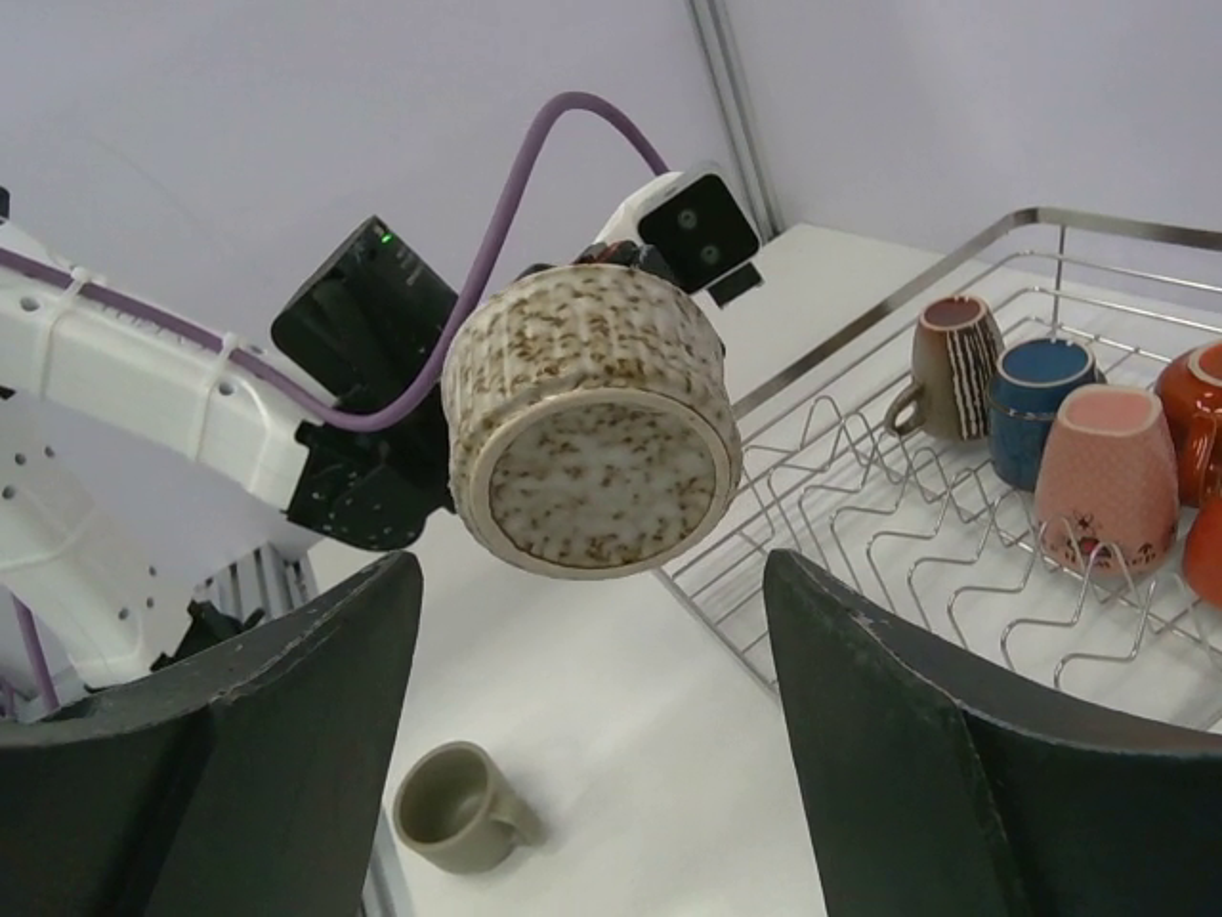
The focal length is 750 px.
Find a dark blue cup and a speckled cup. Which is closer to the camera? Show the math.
Dark blue cup: pixel (1041, 371), depth ≈ 43.1 cm
Speckled cup: pixel (596, 447), depth ≈ 16.2 cm
Depths: 16.2 < 43.1
Closer to the camera: speckled cup
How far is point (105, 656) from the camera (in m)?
0.459
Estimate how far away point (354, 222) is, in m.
0.755
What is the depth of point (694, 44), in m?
0.837
